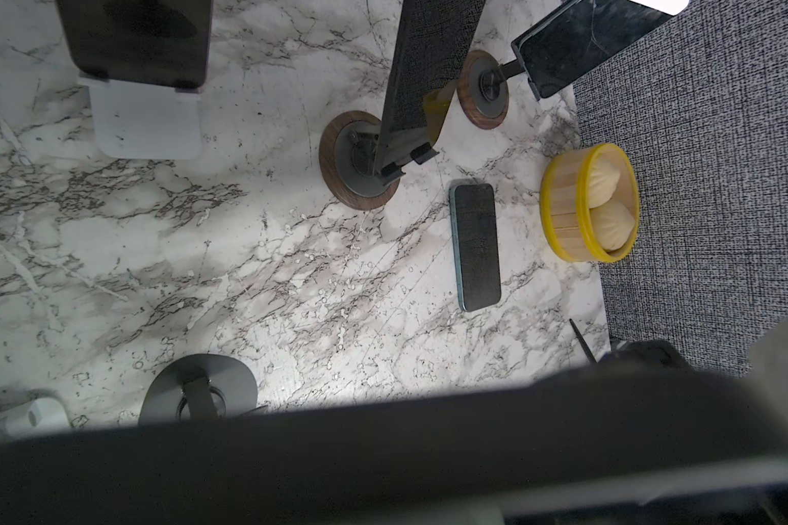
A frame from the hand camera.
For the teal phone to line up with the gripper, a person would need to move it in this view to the left.
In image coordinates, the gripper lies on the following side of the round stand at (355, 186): right.
